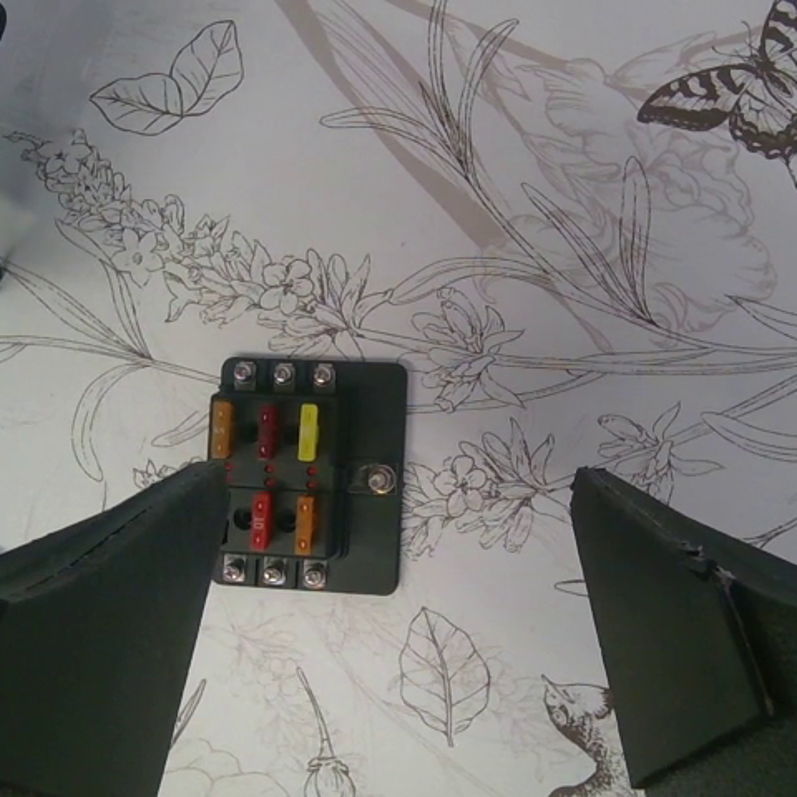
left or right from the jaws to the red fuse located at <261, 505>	left
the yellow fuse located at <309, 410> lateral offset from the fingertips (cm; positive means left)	3
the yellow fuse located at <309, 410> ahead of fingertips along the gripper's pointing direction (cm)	6
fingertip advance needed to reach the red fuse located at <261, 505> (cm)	3
